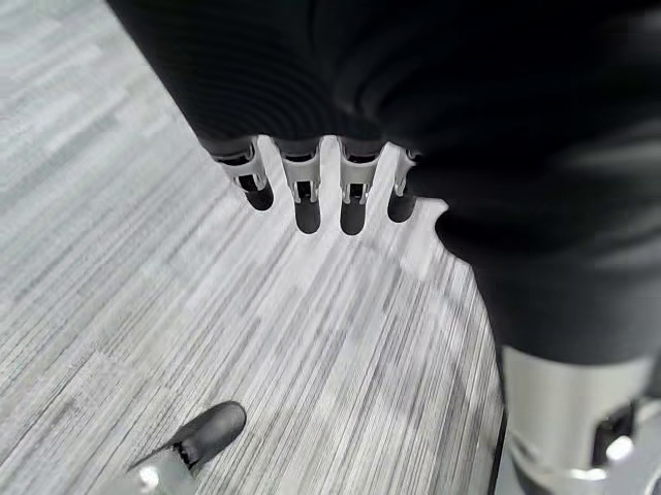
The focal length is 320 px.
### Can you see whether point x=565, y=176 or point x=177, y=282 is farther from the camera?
point x=177, y=282

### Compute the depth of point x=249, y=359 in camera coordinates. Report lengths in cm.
54.3

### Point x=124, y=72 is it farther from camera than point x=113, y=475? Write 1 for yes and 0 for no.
1

